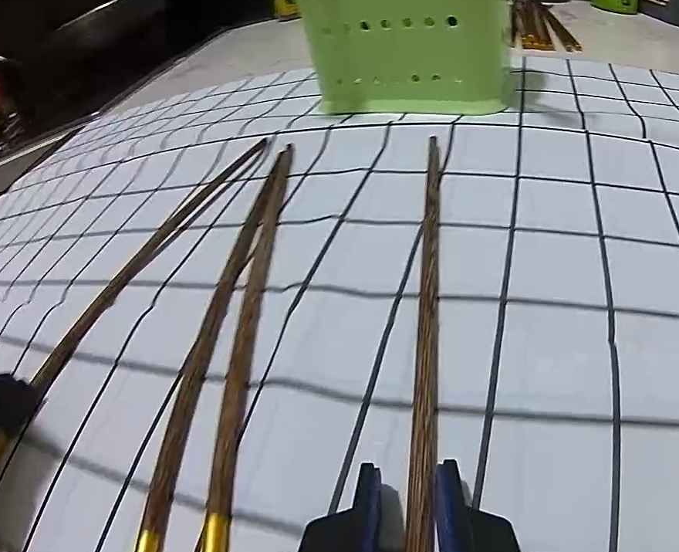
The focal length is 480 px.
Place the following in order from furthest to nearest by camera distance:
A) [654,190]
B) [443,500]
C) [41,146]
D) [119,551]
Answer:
[41,146]
[654,190]
[119,551]
[443,500]

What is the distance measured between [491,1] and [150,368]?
0.909 feet

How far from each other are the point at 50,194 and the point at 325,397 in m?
0.383

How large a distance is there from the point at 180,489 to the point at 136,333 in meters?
0.088

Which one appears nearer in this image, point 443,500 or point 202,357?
point 443,500

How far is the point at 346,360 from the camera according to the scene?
163 mm

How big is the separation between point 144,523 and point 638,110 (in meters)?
0.367

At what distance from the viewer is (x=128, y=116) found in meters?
0.530

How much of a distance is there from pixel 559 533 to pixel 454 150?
213mm

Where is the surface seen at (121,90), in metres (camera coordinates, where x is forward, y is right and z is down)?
(0.650, -0.343, -0.299)

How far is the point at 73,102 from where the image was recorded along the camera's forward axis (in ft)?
2.447

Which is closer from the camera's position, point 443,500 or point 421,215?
point 443,500

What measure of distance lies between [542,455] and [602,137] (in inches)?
8.29

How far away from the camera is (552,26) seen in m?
0.468

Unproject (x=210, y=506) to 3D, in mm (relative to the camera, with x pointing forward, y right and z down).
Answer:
(129, -41, 68)

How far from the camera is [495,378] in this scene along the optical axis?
0.143 meters

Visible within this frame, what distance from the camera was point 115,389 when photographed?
182mm

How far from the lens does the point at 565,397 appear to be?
0.430ft

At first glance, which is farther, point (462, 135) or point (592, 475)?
point (462, 135)

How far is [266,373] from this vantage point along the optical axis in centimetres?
16.6

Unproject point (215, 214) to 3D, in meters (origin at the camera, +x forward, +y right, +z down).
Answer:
(0.267, -0.071, -0.037)

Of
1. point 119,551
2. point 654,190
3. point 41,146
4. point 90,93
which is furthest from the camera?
point 90,93

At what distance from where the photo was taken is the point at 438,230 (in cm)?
20.7
